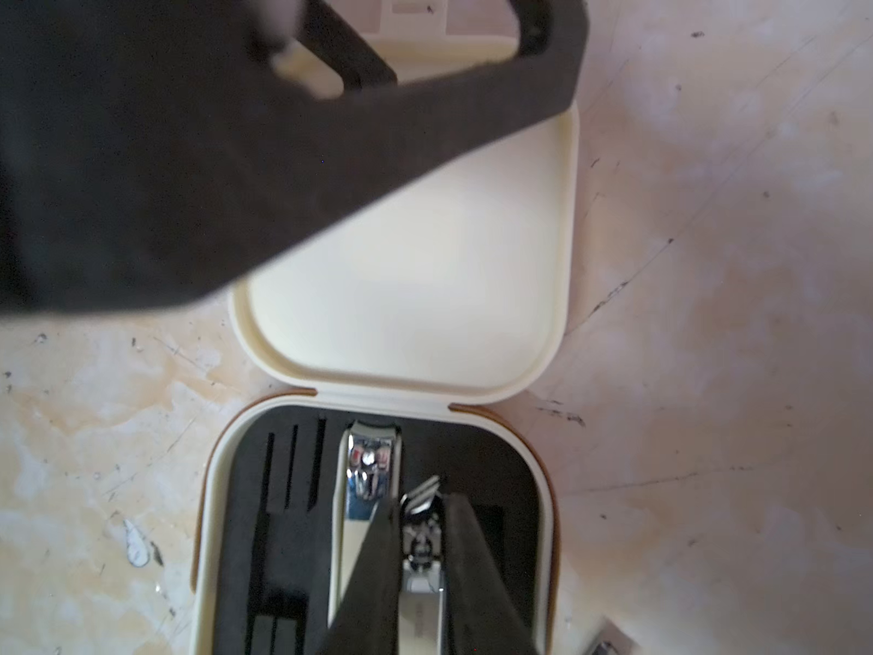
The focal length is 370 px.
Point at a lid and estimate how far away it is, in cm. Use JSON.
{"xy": [417, 301], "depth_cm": 13.1}
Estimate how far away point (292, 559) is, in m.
0.118
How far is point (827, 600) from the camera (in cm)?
11.7
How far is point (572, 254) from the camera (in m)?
0.131
